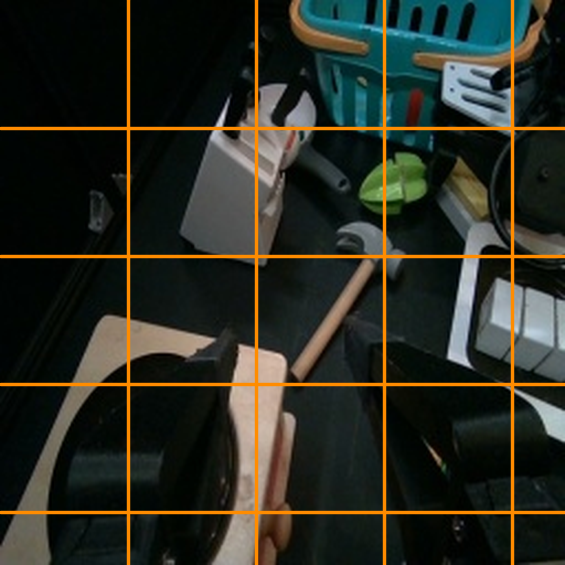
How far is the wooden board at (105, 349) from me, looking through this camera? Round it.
8 in.
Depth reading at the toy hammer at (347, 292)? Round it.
13 in.
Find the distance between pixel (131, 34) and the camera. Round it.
15 in.
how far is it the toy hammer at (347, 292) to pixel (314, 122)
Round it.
7 in.
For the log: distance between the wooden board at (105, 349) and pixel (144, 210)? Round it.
8 in.
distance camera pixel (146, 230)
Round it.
15 in.
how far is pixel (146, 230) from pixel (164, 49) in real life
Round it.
7 in.
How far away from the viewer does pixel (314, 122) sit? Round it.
17 in.
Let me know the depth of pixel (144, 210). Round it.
16 in.
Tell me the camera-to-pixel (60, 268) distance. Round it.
13 in.
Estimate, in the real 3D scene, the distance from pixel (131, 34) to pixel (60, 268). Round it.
8 in.
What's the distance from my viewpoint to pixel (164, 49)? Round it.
17 in.
